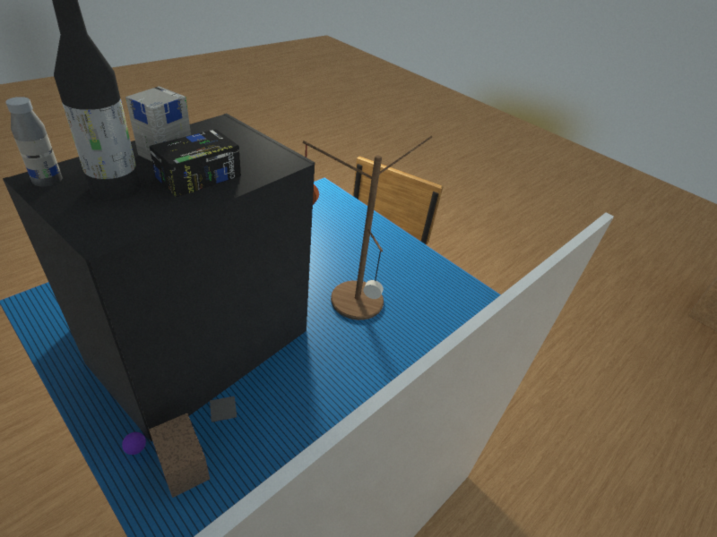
Looking at this photo, is the bottle seen at (33, 143) or the tile seen at (222, 409) farther from where the picture was taken?
the tile
Which one is deeper in the image, the spot at (29, 303) or the spot at (280, 496)?
the spot at (29, 303)
Straight-line distance, the bottle seen at (33, 143) to the spot at (29, 303)?
65.8 centimeters
